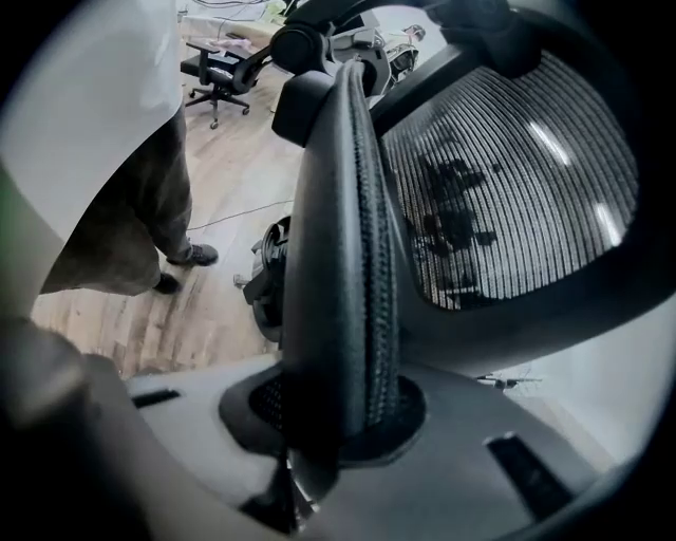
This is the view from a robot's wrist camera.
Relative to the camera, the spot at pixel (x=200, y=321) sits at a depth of 73.5 centimeters.
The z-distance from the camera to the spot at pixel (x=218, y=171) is 90.6 centimeters.
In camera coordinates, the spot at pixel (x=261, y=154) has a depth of 111.5 centimeters.
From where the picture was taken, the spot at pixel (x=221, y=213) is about 89.7 centimeters away.
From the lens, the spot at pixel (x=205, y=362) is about 69.4 centimeters away.
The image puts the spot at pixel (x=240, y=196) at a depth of 98.2 centimeters.
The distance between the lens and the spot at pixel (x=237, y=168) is 98.8 centimeters.
